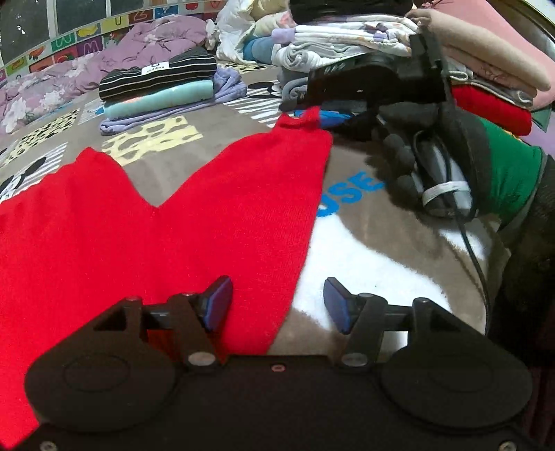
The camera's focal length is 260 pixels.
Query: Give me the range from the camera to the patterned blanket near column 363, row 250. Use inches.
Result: 6.8 inches
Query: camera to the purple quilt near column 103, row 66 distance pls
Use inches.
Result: 35.5 inches
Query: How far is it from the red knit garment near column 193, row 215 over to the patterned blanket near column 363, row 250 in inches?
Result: 4.8 inches
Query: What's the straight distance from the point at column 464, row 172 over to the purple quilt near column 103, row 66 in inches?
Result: 58.4 inches
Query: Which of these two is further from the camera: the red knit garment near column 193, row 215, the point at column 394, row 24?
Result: The point at column 394, row 24
